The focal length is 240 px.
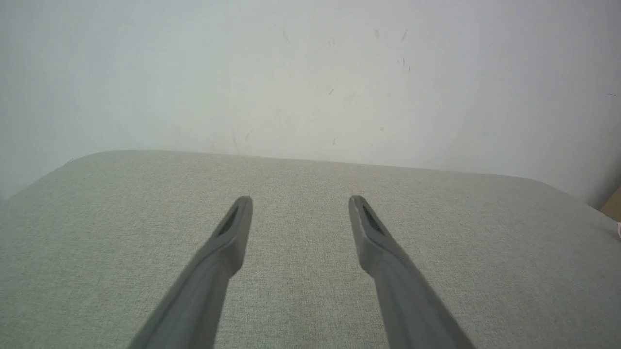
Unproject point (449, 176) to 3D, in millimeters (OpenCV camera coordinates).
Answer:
(290, -18, 489)

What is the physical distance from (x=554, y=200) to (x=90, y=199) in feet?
2.662

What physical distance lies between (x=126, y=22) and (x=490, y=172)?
105.6cm

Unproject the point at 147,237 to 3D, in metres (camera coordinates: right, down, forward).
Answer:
(-0.179, 0.057, 0.255)

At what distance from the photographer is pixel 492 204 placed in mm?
393

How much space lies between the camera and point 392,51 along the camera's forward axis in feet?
1.834

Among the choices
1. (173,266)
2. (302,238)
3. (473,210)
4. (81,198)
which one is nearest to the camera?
(173,266)

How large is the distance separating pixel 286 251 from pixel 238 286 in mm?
59

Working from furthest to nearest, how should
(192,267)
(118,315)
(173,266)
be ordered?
(173,266) > (118,315) > (192,267)

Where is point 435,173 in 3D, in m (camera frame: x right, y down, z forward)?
(0.263, -0.024, 0.496)

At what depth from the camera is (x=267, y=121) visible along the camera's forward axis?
0.627m

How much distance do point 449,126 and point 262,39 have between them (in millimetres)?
542

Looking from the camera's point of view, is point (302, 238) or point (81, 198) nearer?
point (302, 238)

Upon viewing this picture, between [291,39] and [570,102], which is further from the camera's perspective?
[570,102]

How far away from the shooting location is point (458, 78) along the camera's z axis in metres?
0.597

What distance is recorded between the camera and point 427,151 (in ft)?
2.280

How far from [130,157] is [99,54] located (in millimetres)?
308

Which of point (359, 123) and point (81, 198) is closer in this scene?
point (81, 198)

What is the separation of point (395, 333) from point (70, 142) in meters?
0.896

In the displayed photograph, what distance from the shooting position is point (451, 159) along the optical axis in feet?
2.332

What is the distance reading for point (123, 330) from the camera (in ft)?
0.582

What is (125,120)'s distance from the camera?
23.74 inches

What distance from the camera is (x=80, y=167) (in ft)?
1.288
